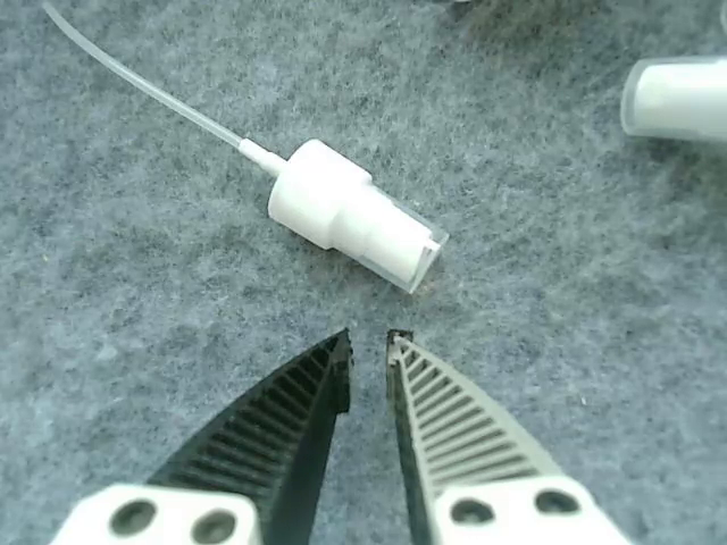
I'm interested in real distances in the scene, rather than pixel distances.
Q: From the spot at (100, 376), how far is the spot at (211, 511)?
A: Approx. 95 mm
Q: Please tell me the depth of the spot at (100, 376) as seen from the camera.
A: Approx. 151 mm
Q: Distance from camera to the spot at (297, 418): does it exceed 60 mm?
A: Yes
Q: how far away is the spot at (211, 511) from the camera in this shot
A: Approx. 73 mm
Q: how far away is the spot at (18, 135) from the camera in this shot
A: Approx. 162 mm
